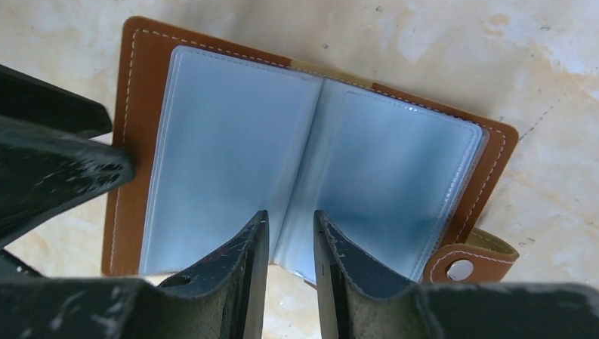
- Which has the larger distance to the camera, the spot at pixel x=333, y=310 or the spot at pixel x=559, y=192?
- The more distant is the spot at pixel x=559, y=192.
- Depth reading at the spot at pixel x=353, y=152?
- It's roughly 0.140 meters from the lens.
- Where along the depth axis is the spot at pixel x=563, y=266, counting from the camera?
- Around 0.142 meters.
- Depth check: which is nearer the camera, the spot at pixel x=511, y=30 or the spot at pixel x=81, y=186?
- I'd say the spot at pixel x=81, y=186.
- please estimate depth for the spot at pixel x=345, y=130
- It's 0.139 meters away.
